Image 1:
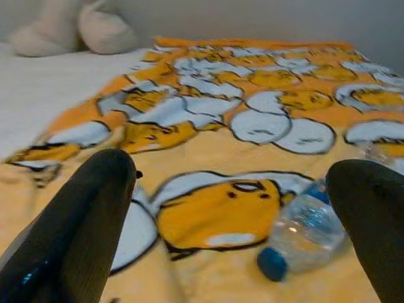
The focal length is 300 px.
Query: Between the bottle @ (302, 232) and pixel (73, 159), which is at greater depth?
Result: That would be pixel (73, 159).
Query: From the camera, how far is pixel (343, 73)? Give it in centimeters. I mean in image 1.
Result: About 84.5 cm.
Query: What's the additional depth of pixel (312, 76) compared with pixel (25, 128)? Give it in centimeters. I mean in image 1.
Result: Something like 23.5 cm.
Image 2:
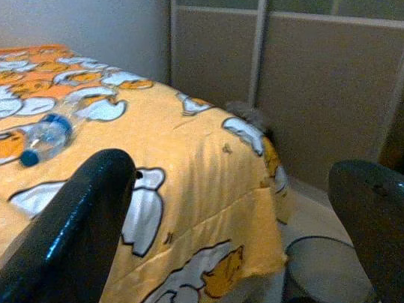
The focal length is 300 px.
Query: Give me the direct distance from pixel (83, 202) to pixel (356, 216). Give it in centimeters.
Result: I'd say 7.3 cm.
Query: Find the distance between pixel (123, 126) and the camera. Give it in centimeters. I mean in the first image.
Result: Approximately 53.1 cm.
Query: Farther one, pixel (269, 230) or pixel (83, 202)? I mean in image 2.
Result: Probably pixel (269, 230).
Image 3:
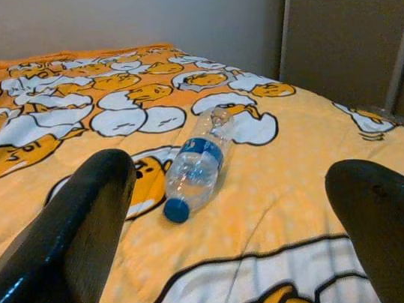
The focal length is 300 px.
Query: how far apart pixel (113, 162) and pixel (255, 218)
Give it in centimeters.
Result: Estimated: 27.6 cm.
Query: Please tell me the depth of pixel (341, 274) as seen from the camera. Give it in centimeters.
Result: Its depth is about 30.3 cm.
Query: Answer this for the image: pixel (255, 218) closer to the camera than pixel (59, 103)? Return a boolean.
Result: true
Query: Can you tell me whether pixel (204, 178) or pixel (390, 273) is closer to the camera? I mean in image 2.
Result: That's pixel (390, 273).
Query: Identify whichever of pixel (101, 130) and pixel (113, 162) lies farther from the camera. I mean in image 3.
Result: Pixel (101, 130), by depth.
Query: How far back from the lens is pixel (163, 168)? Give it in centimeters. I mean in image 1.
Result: 43.2 cm, roughly.
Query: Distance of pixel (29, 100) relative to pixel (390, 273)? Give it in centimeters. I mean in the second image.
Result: The distance is about 87.7 cm.
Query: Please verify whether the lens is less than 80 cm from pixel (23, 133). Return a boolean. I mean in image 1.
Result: true
